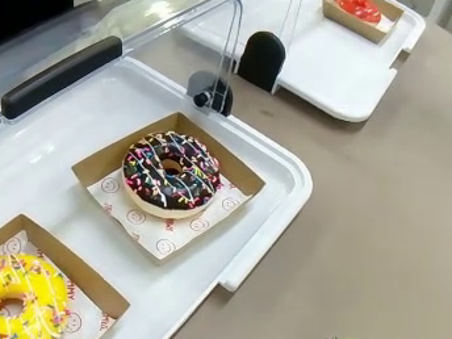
Of two statements, 'the brown card box located at x=72, y=266 is left of the centre' and 'the brown card box located at x=72, y=266 is right of the centre', which is false, the second or the first? Return JSON.
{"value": "the second"}
Say the brown card box located at x=72, y=266 is blown leftward. Does it drift toward the middle or the edge of the image? Return JSON.
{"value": "the edge"}
